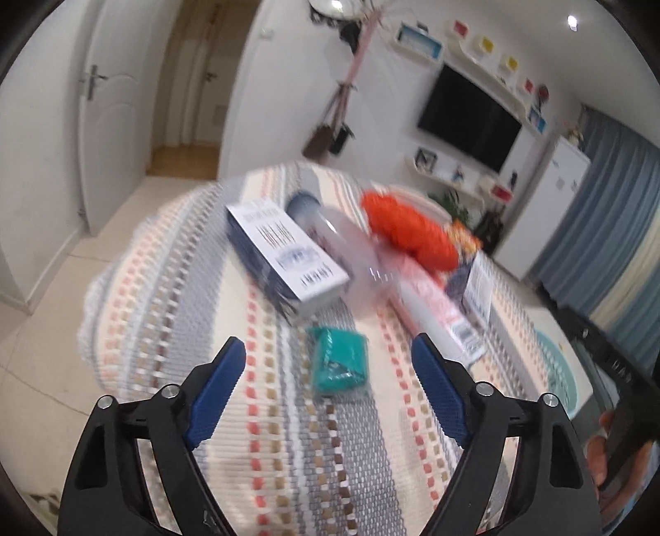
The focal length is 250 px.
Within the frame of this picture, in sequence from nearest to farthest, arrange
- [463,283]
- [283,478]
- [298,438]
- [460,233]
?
[283,478]
[298,438]
[463,283]
[460,233]

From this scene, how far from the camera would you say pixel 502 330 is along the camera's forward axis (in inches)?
11.54

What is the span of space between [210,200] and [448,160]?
2.140 metres

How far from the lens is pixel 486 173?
6.486 ft

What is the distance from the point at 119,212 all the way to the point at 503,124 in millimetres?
3151

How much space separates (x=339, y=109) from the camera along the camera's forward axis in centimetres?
129.8

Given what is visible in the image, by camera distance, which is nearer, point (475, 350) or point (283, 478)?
point (283, 478)

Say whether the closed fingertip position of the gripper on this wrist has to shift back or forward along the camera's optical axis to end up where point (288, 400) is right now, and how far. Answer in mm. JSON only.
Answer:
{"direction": "forward", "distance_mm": 29}

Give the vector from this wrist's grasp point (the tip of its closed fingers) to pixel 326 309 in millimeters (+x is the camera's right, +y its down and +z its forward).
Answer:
(-3, -1, 101)

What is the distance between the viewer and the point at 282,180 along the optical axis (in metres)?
0.393

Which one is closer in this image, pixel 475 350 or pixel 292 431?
pixel 292 431

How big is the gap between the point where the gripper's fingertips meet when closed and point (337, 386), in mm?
55

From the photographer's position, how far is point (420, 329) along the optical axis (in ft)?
0.698

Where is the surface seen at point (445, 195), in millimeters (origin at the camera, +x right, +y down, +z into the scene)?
(1026, -687, 2019)

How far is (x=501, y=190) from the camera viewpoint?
1969 millimetres

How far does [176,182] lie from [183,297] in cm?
210.0

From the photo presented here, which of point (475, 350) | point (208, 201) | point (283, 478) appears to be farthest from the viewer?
point (208, 201)

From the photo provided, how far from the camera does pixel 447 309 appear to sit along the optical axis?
209mm

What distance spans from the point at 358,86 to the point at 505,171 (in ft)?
5.561

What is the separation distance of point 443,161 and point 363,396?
2194mm

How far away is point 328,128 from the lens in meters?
1.321

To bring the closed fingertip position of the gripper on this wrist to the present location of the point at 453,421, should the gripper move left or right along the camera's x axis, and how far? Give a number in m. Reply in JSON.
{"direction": "right", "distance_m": 0.040}

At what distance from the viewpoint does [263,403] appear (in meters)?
0.152

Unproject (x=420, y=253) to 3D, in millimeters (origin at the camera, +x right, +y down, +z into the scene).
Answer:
(91, -19, 243)

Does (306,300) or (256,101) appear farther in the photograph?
(256,101)

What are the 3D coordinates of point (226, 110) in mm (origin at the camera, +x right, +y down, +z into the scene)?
(-1239, -1938, 2385)

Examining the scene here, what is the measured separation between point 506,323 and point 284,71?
5.838 ft
